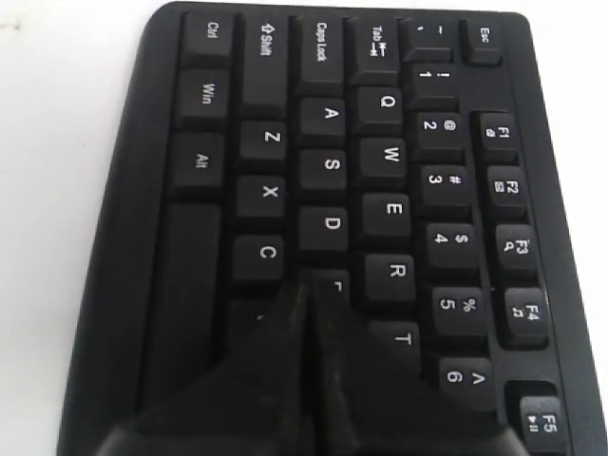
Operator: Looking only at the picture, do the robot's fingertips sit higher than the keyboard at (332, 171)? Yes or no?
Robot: No
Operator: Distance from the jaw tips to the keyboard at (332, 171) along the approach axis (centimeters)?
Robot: 4.0 centimeters
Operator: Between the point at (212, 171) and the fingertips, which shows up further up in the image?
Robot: The point at (212, 171)
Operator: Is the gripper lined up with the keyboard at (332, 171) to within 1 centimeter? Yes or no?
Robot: No
